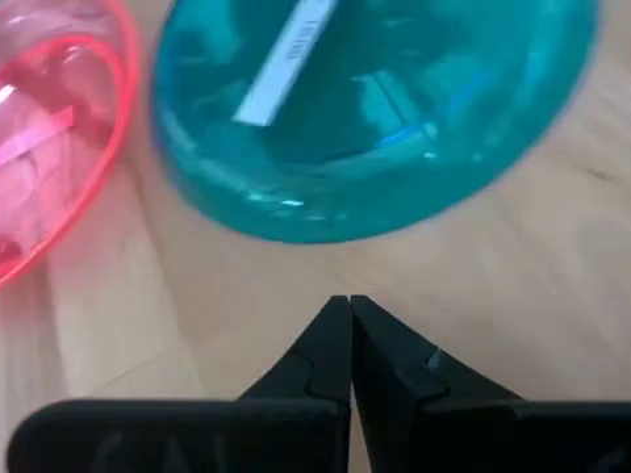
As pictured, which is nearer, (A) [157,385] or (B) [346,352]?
(B) [346,352]

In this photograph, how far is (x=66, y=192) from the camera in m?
0.167

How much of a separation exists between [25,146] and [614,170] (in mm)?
222

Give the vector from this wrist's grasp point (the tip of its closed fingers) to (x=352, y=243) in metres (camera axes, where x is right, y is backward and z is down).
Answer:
(0.002, -0.011, -0.017)

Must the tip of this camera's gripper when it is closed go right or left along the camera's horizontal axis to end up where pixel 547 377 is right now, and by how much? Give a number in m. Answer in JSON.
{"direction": "right", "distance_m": 0.043}

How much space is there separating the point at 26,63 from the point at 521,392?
261 mm

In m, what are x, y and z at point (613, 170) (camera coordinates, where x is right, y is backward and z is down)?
(0.071, -0.102, -0.016)

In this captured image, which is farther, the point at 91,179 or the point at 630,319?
the point at 91,179

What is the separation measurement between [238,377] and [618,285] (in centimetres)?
9.8

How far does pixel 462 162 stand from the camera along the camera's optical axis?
0.378ft

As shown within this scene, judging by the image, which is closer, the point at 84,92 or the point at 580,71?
the point at 580,71

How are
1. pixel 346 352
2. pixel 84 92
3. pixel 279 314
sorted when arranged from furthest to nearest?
pixel 84 92 → pixel 279 314 → pixel 346 352

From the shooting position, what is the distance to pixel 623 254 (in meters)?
0.096

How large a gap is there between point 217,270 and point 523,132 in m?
0.097

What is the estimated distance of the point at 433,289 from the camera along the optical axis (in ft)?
0.357

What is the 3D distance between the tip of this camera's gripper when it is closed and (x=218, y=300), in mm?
44

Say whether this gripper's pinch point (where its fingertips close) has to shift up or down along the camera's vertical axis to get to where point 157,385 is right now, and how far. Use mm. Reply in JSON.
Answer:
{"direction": "down", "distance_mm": 27}

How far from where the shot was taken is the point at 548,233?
102 millimetres

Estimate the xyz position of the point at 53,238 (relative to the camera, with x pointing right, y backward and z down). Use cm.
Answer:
(-10.2, -16.1, 0.1)

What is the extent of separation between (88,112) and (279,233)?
0.113m

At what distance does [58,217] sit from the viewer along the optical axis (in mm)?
163

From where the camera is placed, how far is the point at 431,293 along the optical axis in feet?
0.357

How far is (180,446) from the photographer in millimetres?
35

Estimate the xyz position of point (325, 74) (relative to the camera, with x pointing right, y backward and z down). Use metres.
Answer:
(0.003, -0.136, -0.052)

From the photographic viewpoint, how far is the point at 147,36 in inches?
7.26

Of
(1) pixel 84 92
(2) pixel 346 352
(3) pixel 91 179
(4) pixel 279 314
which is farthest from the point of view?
(1) pixel 84 92
